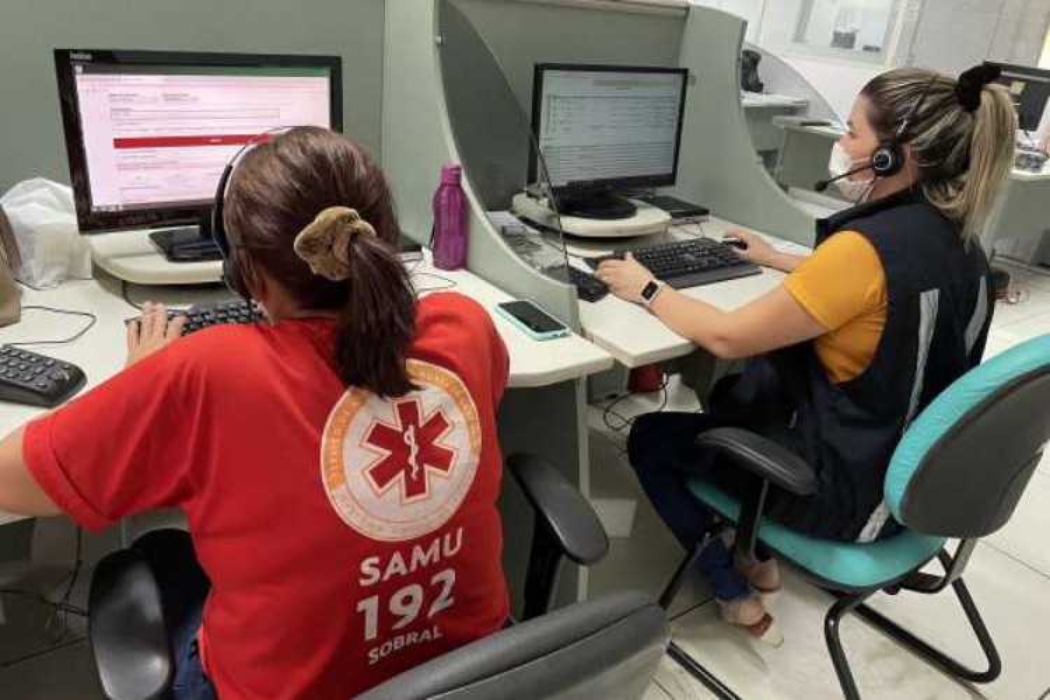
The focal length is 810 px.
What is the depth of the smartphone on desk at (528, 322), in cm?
153.8
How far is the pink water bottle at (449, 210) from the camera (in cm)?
172.8
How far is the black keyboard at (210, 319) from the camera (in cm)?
137.2
